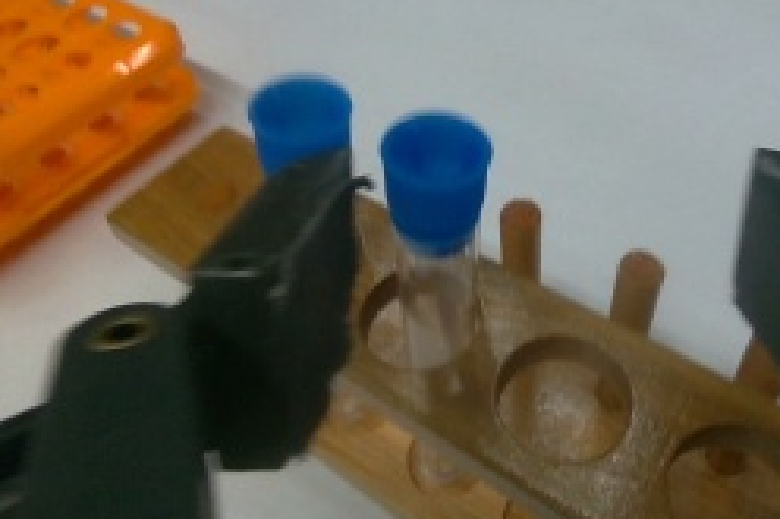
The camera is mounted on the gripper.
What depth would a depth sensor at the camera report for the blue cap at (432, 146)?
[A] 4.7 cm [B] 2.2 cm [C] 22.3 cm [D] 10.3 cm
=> [D]
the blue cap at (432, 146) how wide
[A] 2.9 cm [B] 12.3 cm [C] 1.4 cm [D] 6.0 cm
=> [C]
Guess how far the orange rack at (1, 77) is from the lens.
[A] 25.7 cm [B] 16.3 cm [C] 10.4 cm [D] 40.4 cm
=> [A]
